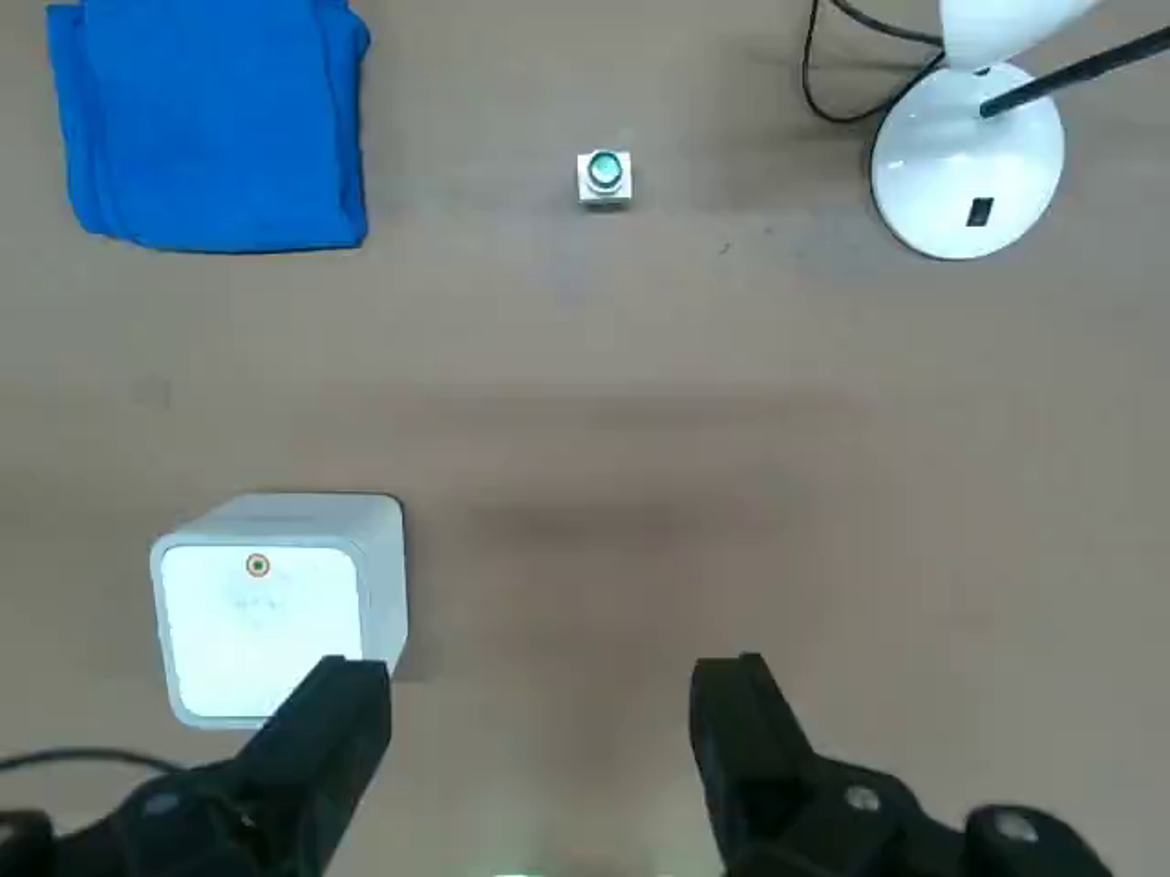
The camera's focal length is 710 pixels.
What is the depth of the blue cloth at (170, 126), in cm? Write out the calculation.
Real size ≈ 20.8 cm
Edges: (63, 126), (357, 126)
Apparent size = 357 - 63 = 294 px
Distance from the camera = focal length * real size / apparent size = 710 * 20.8 / 294 = 50.2 cm
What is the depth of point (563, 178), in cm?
53.1
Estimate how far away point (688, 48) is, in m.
0.509
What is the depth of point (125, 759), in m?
0.647
